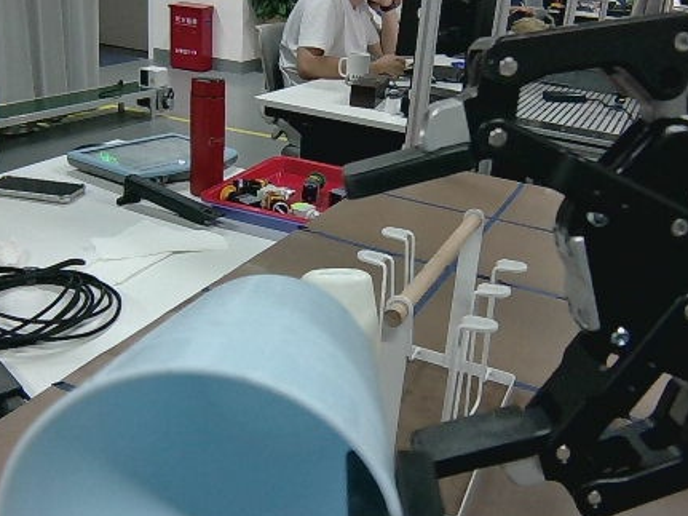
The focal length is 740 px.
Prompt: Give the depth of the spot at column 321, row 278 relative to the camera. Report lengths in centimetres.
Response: About 56.5 centimetres

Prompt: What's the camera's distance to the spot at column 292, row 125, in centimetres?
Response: About 235.8 centimetres

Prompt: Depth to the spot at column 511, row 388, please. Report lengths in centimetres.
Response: About 75.5 centimetres

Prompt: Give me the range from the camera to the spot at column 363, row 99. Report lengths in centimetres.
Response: About 222.8 centimetres

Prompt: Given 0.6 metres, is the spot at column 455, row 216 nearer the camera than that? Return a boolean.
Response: False

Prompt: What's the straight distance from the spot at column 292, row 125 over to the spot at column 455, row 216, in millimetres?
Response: About 1247 millimetres

